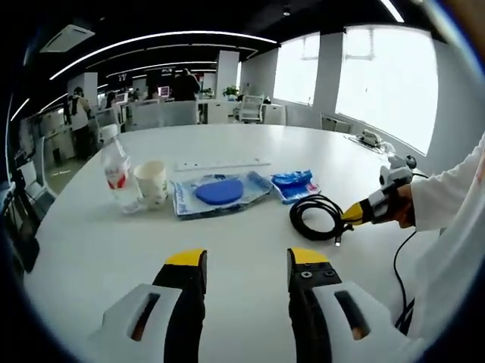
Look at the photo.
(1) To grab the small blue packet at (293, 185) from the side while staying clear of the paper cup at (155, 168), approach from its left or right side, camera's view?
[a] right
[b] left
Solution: [a] right
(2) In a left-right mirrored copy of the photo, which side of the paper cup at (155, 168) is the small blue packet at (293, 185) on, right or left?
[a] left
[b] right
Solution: [a] left
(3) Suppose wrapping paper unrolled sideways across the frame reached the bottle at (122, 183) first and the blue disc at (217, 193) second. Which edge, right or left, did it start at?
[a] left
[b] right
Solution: [a] left
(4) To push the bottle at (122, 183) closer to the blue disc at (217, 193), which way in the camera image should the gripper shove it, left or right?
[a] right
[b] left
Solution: [a] right
